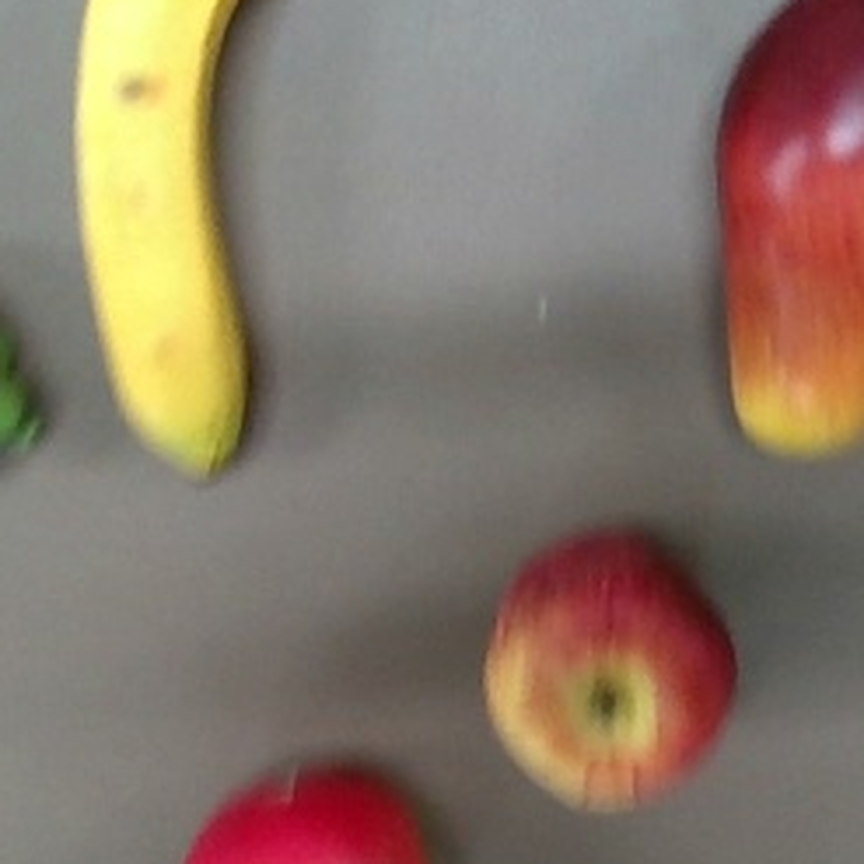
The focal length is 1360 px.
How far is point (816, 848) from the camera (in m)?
0.447
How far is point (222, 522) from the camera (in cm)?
41.2
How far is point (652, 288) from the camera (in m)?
0.383
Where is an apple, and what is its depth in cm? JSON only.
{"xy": [613, 652], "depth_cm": 36.1}
